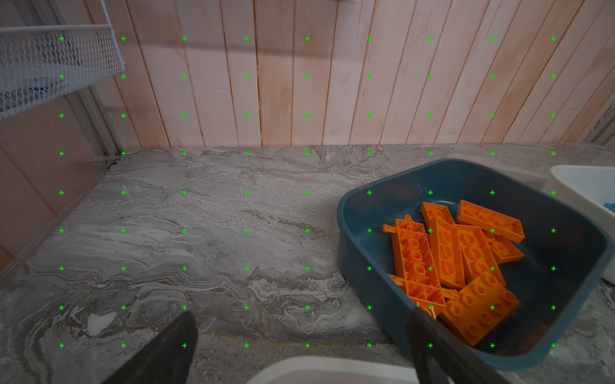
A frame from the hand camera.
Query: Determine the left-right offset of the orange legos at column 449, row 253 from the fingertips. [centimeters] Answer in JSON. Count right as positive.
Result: {"right_cm": 16.1}
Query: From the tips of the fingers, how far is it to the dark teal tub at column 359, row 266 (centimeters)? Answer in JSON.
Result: {"result_cm": 9.7}
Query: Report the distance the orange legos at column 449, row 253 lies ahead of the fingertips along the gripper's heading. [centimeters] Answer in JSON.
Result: {"result_cm": 11.7}
